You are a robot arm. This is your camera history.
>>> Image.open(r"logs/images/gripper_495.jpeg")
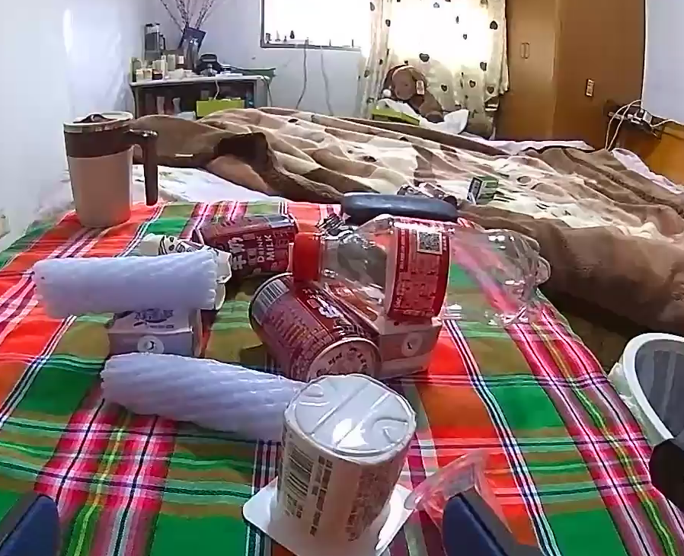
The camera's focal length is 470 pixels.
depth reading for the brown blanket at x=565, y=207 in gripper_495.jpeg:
111.3 centimeters
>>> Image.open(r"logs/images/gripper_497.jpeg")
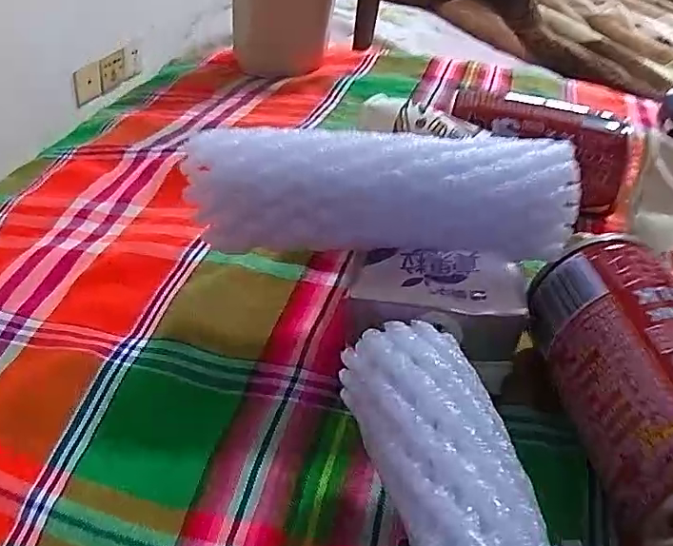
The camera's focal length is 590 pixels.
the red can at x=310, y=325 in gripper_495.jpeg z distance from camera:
24.7 centimeters
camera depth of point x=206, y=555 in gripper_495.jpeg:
15.7 centimeters
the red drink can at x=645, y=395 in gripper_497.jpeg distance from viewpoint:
12.1 centimeters
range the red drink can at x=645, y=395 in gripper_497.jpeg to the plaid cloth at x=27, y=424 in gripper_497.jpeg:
18.2 centimeters
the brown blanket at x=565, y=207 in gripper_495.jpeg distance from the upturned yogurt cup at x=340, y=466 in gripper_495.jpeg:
115.8 centimeters
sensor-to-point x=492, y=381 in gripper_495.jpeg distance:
29.9 centimeters
